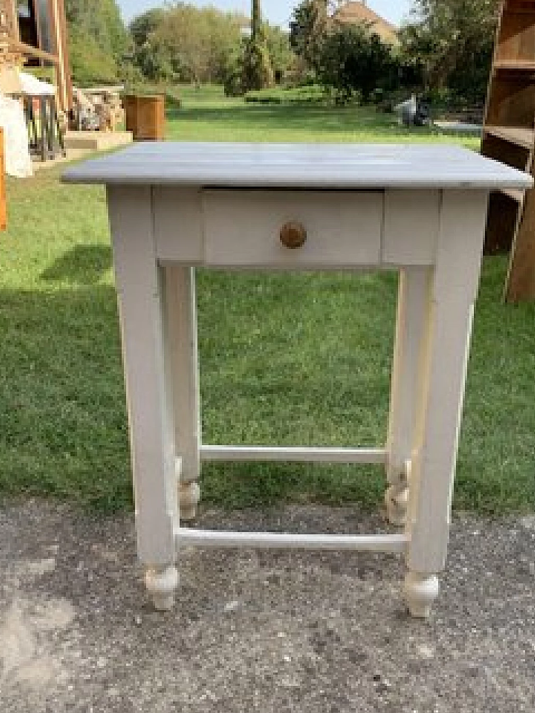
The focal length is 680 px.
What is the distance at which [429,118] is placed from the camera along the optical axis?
17751 mm

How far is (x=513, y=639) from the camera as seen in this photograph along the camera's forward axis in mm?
1426

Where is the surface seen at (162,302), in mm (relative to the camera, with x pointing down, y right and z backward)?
(-132, -256, -1674)

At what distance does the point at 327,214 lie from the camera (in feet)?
3.86

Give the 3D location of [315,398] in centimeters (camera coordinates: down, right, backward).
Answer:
(15, 18, -249)

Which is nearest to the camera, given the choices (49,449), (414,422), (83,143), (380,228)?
(380,228)

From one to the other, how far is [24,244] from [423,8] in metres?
18.0

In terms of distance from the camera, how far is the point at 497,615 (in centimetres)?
150

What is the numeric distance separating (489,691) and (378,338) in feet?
6.33

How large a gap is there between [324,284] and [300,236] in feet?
9.12

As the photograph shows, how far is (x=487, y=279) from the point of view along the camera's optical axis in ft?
13.2

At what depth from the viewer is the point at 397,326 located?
5.65 ft

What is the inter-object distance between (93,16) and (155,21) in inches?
508

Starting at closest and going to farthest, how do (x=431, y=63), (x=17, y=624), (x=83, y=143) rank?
(x=17, y=624)
(x=83, y=143)
(x=431, y=63)

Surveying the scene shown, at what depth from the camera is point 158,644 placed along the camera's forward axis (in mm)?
1418

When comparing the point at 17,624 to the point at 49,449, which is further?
the point at 49,449

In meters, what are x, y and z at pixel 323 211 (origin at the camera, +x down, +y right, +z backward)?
(-0.25, 0.10, -1.17)

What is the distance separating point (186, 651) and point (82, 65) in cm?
2202

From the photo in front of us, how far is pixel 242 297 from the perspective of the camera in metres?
3.60

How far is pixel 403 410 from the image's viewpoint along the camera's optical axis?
1.78 m

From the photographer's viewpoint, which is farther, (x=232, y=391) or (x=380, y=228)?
(x=232, y=391)

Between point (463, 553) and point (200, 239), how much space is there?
41.3 inches

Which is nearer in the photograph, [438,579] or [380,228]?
[380,228]
